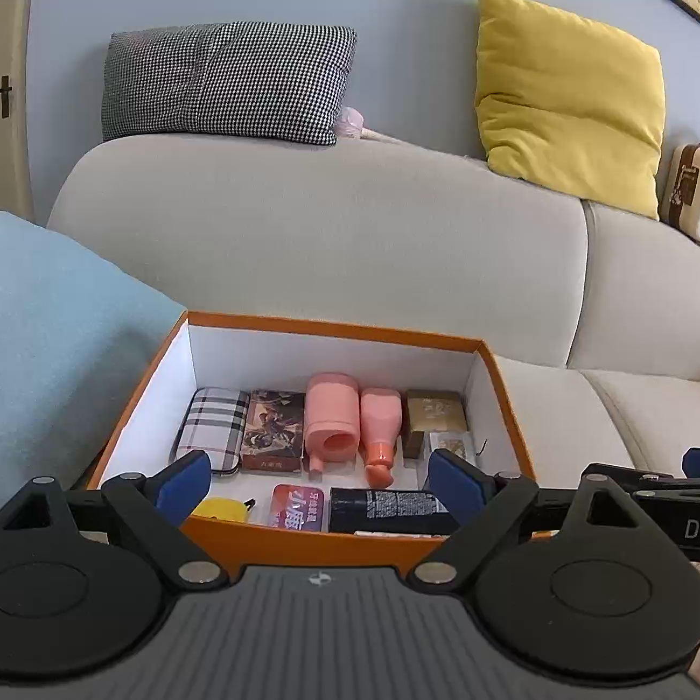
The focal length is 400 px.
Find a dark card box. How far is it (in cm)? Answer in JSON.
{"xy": [274, 431], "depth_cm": 37.1}
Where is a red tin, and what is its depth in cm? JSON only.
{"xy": [298, 508], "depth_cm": 31.7}
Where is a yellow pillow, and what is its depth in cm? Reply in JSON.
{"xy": [571, 97], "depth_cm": 51.2}
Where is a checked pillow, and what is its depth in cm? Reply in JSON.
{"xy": [225, 81], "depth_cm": 53.1}
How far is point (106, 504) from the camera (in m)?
0.080
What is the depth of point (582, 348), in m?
0.665
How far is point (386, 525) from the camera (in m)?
0.292
